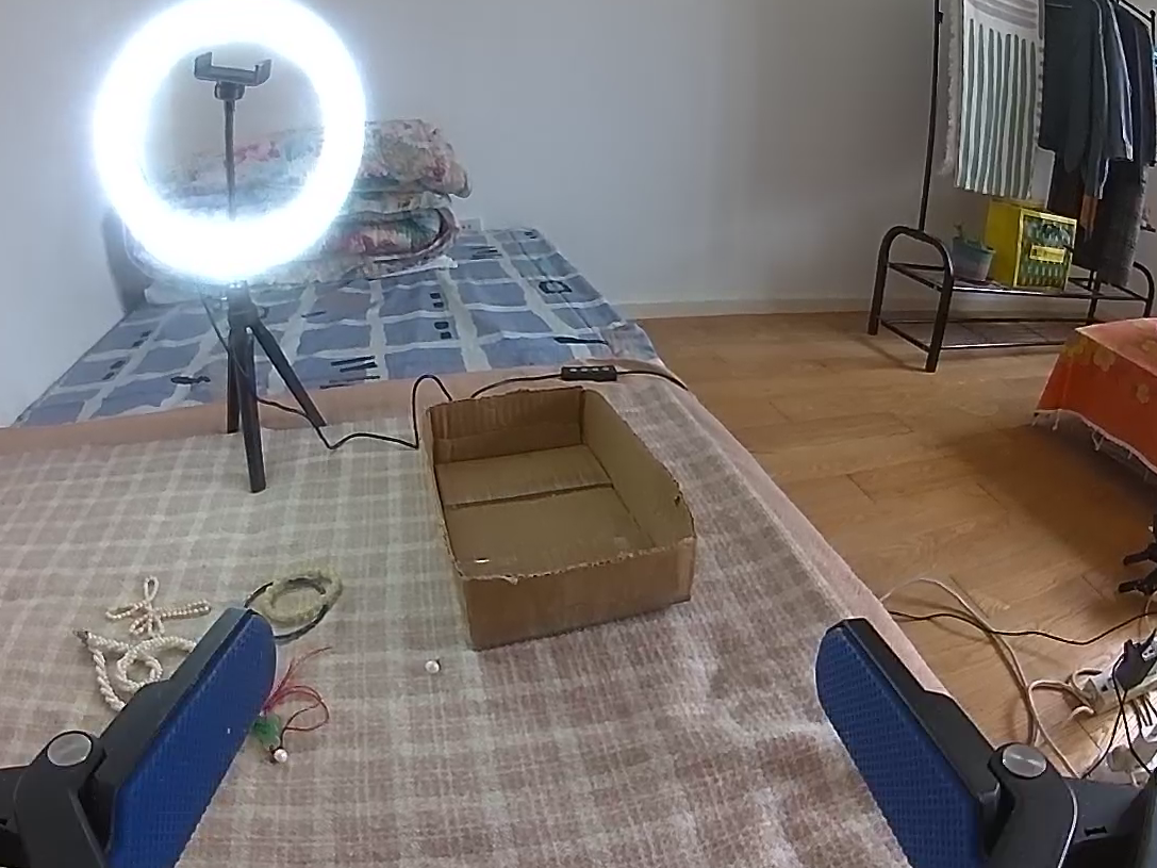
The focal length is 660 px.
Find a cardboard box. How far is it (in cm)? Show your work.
Pixel: (566, 520)
Endpoints: (445, 530), (674, 479)
Apparent size = √((674 − 445)² + (530 − 479)²) = 235 px
Physical size ≈ 19.1 cm
Depth = focal length × physical size / apparent size = 660 × 19.1 / 235 = 53.6 cm
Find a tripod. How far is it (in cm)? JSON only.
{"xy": [247, 332], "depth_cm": 60.9}
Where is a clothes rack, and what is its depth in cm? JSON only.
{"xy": [1087, 290], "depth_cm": 193.4}
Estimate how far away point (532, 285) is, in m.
1.282
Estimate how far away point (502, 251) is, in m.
1.552
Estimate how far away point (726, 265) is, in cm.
201.5
